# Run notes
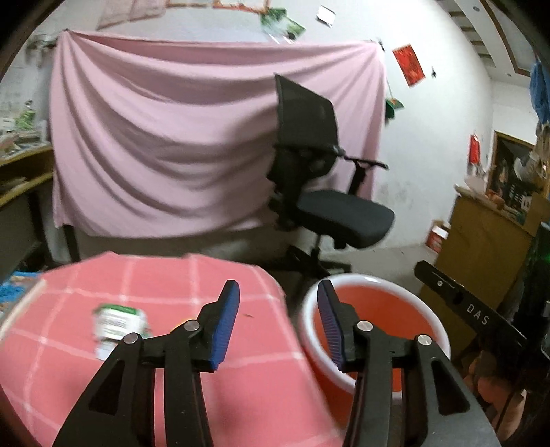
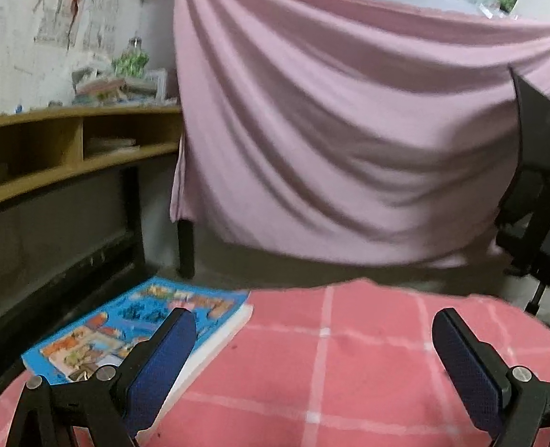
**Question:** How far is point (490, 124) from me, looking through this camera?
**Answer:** 0.769 meters

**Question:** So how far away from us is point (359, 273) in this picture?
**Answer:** 1.077 meters

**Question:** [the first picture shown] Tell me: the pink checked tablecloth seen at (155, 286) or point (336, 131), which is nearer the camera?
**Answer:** the pink checked tablecloth seen at (155, 286)

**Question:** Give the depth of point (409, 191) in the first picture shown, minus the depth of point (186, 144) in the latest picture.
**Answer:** 0.526 meters

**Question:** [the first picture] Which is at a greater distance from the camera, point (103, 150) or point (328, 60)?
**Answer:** point (328, 60)

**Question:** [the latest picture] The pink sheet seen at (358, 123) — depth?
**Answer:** 0.855 meters

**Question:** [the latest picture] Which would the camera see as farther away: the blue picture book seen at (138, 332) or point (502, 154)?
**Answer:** point (502, 154)

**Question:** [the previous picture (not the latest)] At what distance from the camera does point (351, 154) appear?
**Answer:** 1.108 meters

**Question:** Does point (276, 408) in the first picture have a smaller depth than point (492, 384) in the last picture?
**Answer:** no

